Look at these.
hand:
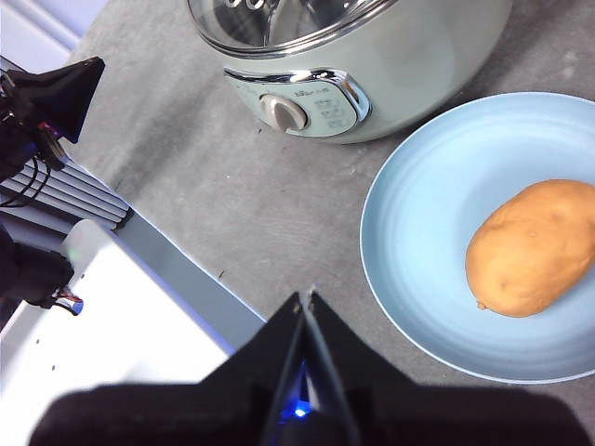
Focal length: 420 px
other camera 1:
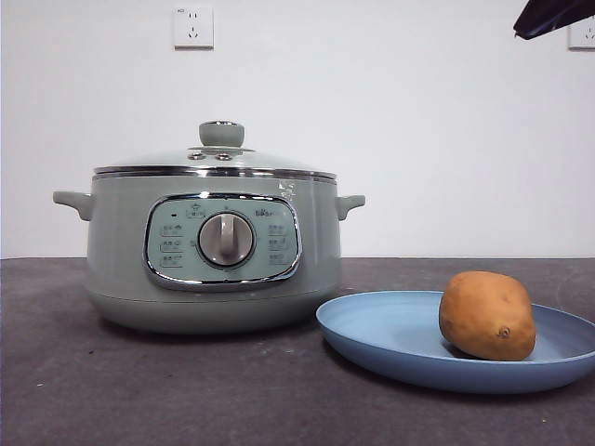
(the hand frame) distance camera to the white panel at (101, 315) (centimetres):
45.3
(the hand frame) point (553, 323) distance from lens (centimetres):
26.4
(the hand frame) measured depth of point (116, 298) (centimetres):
45.2
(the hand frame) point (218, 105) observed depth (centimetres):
49.1
